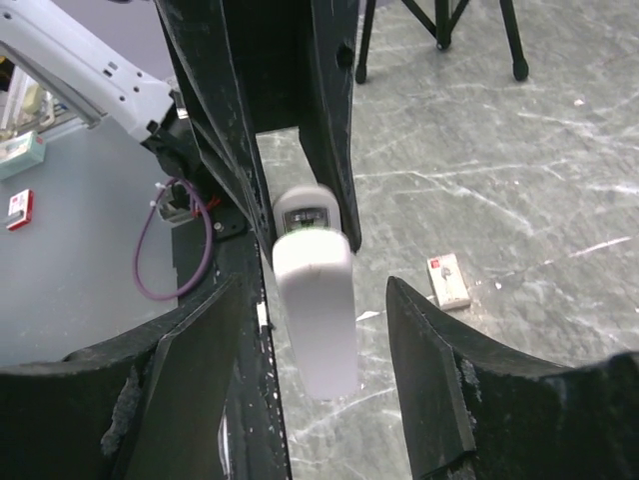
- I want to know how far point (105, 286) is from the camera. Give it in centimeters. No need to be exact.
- approximately 56 cm
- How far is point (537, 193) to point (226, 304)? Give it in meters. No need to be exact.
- approximately 0.42 m
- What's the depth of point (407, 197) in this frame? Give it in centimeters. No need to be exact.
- approximately 49 cm
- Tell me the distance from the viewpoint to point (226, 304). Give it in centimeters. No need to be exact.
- approximately 12 cm
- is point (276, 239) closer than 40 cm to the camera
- yes
